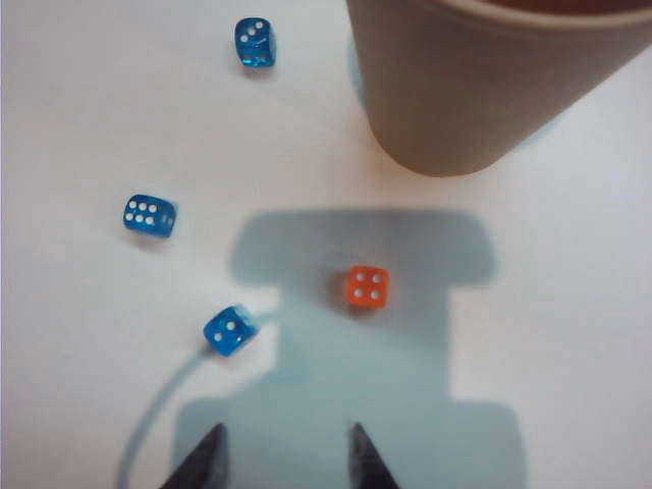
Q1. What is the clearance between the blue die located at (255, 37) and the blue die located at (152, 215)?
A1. 0.054 meters

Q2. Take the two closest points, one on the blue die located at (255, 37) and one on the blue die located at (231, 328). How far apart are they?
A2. 0.082 meters

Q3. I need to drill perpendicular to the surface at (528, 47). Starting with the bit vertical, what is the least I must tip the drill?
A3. 80 deg

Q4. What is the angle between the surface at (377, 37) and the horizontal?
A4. 82 deg

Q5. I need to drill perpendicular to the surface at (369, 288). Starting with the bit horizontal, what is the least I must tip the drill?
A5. 86 deg

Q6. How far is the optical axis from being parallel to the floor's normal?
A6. 11 deg

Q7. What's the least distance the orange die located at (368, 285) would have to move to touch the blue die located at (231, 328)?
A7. 0.028 meters

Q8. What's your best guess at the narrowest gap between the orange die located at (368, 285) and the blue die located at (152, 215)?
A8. 0.058 meters

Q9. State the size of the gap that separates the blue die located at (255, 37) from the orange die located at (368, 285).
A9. 0.076 meters

